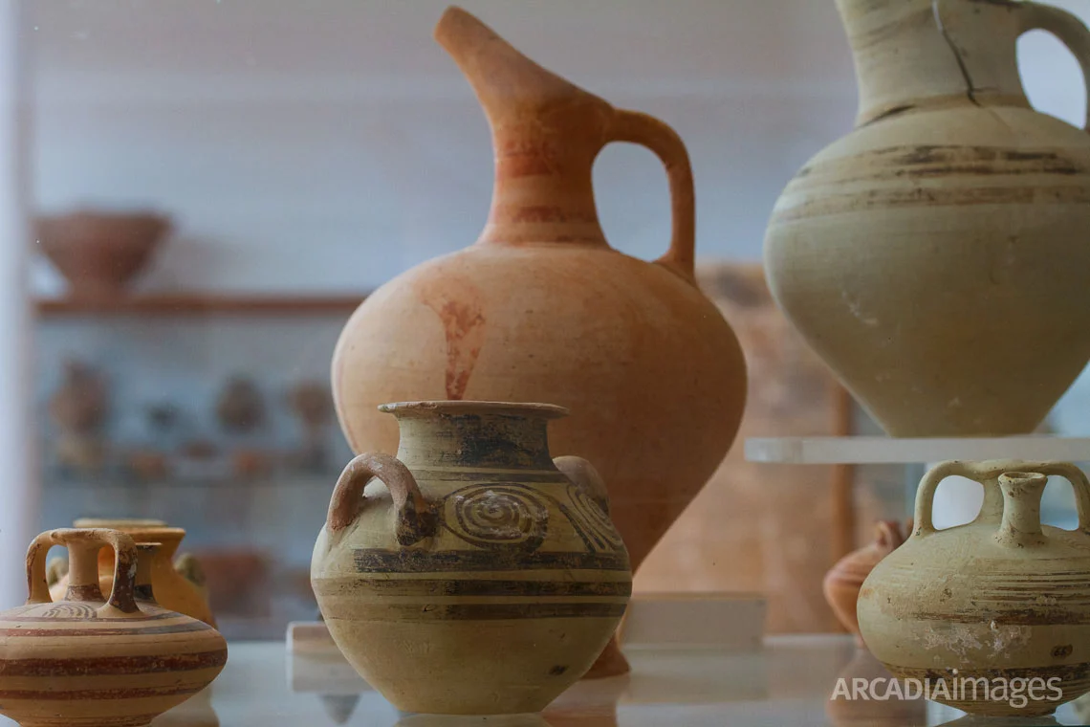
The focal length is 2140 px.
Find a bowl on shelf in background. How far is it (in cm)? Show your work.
Pixel: (100, 248)
Opposite edges: (43, 252), (162, 241)
Apparent size = sqrt((162 - 43)^2 + (252 - 241)^2) = 120 px
Real size ≈ 16.0 cm
Depth = focal length * real size / apparent size = 2140 * 16.0 / 120 = 285.3 cm
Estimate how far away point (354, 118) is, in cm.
283.2
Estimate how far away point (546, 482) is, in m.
1.747
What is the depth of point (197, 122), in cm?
283.6
